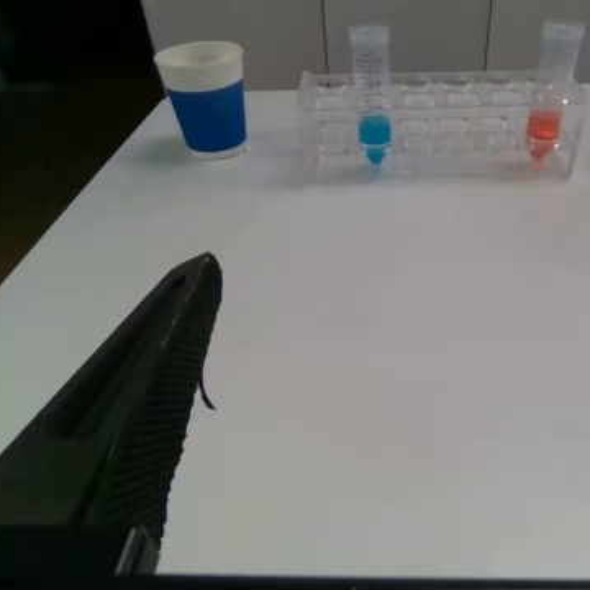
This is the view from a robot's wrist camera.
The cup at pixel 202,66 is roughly 64 millimeters across.
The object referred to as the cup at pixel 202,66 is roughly 106 millimeters long.
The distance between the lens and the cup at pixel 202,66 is 445 millimeters.
